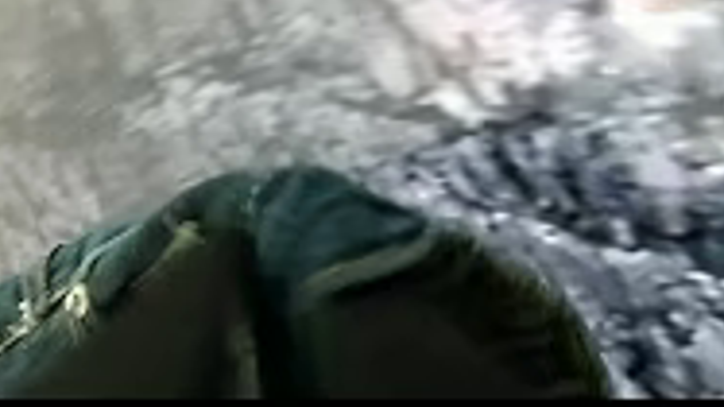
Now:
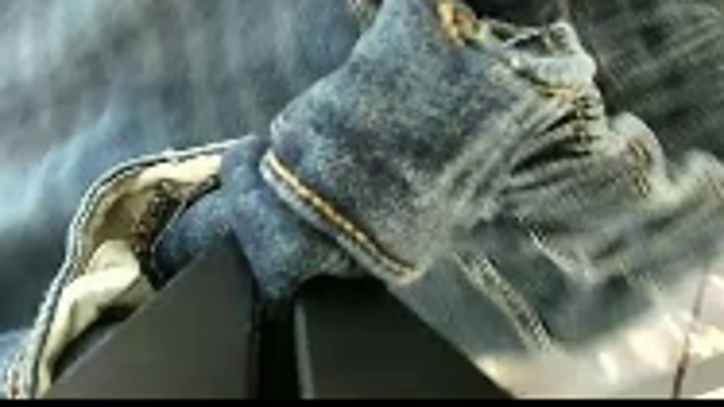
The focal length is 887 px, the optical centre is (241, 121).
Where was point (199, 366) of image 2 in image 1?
on the gripper
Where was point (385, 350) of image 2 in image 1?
on the gripper
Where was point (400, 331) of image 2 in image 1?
on the gripper
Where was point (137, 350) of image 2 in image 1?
on the gripper
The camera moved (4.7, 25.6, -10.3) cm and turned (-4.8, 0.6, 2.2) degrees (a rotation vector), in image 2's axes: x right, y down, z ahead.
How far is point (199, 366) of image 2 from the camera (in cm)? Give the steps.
Same point in image 1: it moves with the camera, so can't triangulate
Depth by eye ≈ 10.6 cm
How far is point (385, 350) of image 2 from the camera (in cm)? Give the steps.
Same point in image 1: it moves with the camera, so can't triangulate
Depth by eye ≈ 11.1 cm
